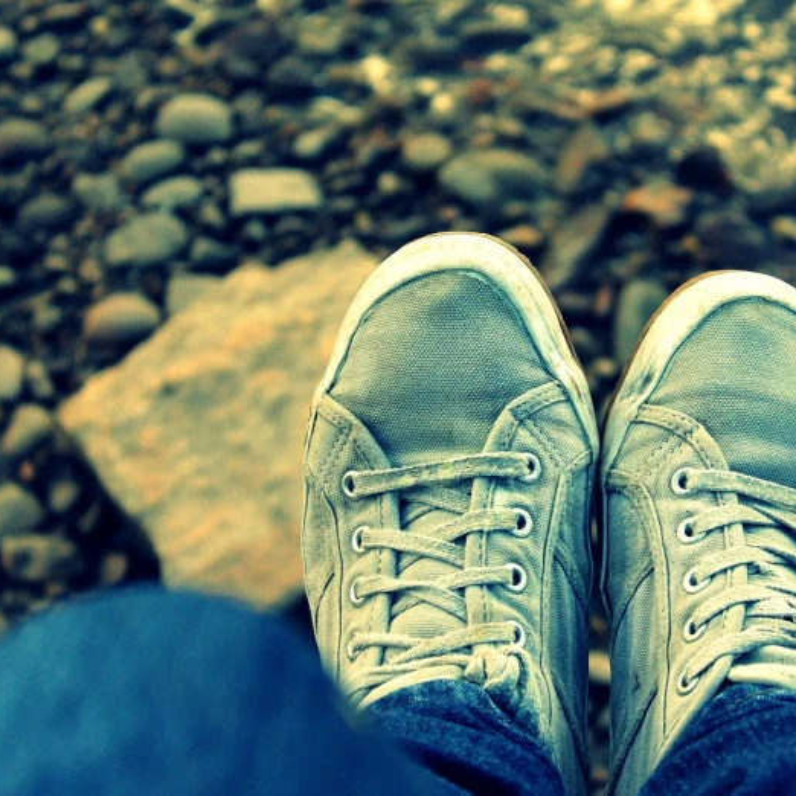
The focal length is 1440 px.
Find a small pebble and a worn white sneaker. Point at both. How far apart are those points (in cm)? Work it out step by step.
Small pebble: pixel (121, 320), depth ≈ 65.0 cm
Worn white sneaker: pixel (453, 490), depth ≈ 54.5 cm
Difference across the image ≈ 17.3 cm
Depth difference = 65.0 − 54.5 = 10.5 cm
Distance = √(difference across the image² + depth difference²) = √(17.3² + 10.5²) = 20.2 cm
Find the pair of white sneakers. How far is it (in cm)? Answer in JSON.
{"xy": [526, 476], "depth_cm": 54.6}
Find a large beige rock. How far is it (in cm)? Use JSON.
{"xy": [221, 426], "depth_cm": 62.4}
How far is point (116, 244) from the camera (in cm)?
66.9
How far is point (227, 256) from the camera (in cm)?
66.9
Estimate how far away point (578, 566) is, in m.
0.556
